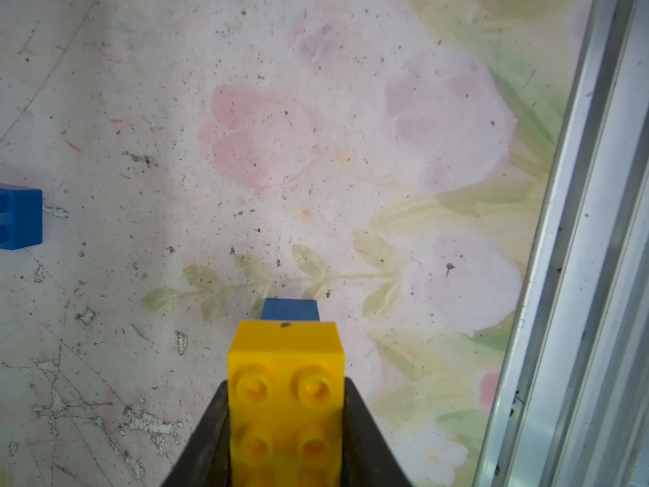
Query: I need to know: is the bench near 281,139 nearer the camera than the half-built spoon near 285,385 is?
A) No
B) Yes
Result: A)
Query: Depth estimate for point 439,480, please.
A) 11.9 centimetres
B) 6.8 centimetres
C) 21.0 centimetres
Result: C)
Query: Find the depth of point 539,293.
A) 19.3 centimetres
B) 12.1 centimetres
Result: A)
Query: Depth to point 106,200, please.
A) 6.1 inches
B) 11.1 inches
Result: A)
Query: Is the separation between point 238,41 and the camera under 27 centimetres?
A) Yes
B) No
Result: A)
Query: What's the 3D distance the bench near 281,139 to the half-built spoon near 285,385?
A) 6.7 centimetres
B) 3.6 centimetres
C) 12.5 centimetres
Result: C)
